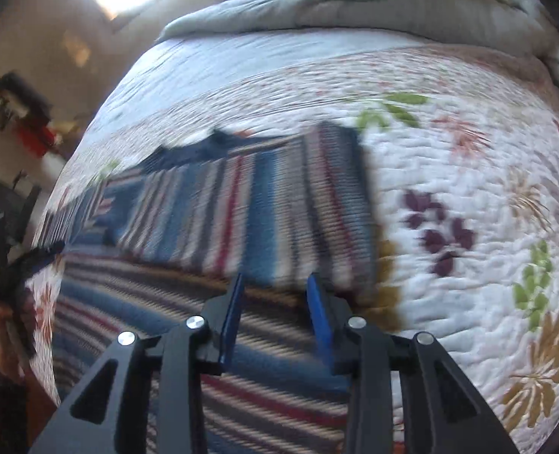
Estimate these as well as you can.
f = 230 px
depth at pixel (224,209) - 25 centimetres.
